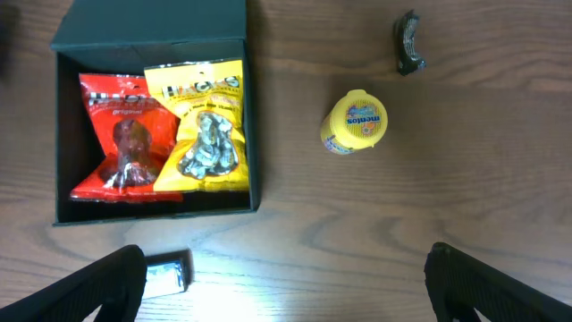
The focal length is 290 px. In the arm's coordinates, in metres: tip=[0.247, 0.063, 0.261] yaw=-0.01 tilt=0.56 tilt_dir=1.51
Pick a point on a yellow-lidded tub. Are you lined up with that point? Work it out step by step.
Yellow-lidded tub: pixel (354, 125)
Where the gripper would land: (276, 214)
Offset right in the image ≈ 0.074 m
Offset up in the image ≈ 0.093 m
Image right, in the arm's axes = (cos(yaw), sin(yaw)) = (cos(-0.01), sin(-0.01)) = (1.000, -0.010)
Image up, in the arm's axes = (-sin(yaw), cos(yaw)) = (0.010, 1.000)
Move = offset right × image right + offset up × image up = 0.074 × (1.000, -0.010) + 0.093 × (0.010, 1.000) = (0.075, 0.092) m
Goal = tip + move = (0.247, 0.063) + (0.075, 0.092) = (0.322, 0.155) m
Distance to move = √(0.075² + 0.092²) = 0.119 m
Lined up (within 0.02 m)? 0.119 ≥ 0.02, so no
